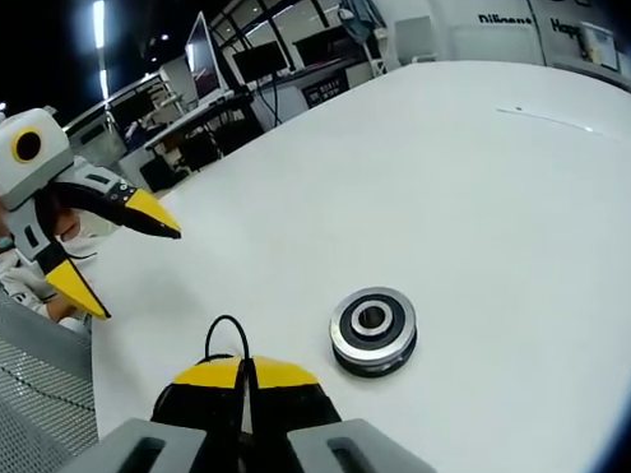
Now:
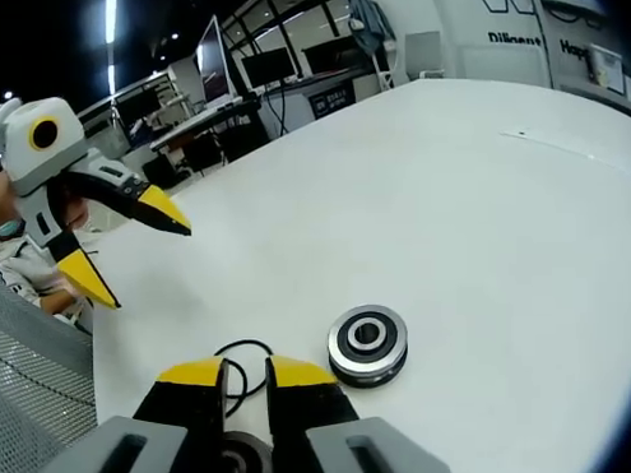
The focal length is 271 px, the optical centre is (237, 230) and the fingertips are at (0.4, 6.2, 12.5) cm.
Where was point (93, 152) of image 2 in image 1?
[79, 160]
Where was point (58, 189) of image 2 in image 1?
[46, 200]
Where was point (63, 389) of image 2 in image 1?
[67, 395]
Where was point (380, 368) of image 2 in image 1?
[388, 354]
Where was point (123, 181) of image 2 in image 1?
[109, 188]
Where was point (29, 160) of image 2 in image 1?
[15, 173]
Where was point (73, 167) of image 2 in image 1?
[59, 177]
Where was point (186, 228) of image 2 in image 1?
[176, 231]
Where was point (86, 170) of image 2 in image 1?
[72, 179]
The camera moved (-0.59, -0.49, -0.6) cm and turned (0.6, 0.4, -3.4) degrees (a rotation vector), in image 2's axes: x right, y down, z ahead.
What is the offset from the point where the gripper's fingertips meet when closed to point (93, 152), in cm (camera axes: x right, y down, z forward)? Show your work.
Same point in image 1: (79, 160)
Lens distortion: noticeable, but triangulation still works here
With the camera's turn undone = (79, 160) rotated by (-0.6, -0.4, 3.4) degrees = (81, 153)
Parallax in x = 81 - 93 = -12 px
Pixels from centre = 81 - 237 = -156 px
Depth = (focal length * move right - pixels from centre * move ahead) / parallax = (271 * (-0.59) - (-156) * (-0.6)) / (-12) = (-159.89 - 93.6) / (-12) = -253.49 / (-12) = 21.1 cm
Right of the camera ≈ -12.9 cm
Down from the camera ≈ -7.0 cm
From the fingertips = (right, down, depth) - fingertips = (-12.9, -7.0, 21.1) - (0.4, 6.2, 12.5) = (-13.3, -13.2, 8.6) cm
Between the fingers? no
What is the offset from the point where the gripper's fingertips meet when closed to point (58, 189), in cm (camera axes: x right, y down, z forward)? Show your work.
Same point in image 1: (46, 200)
Lens distortion: noticeable, but triangulation still works here
With the camera's turn undone = (46, 200) rotated by (-0.6, -0.4, 3.4) degrees = (45, 191)
Parallax in x = 45 - 58 = -13 px
Pixels from centre = 45 - 237 = -192 px
Depth = (focal length * move right - pixels from centre * move ahead) / parallax = (271 * (-0.59) - (-192) * (-0.6)) / (-13) = (-159.89 - 115.2) / (-13) = -275.09 / (-13) = 21.2 cm
Right of the camera ≈ -16.9 cm
Down from the camera ≈ -3.8 cm
From the fingertips = (right, down, depth) - fingertips = (-16.9, -3.8, 21.2) - (0.4, 6.2, 12.5) = (-17.3, -10.0, 8.7) cm
Between the fingers? no
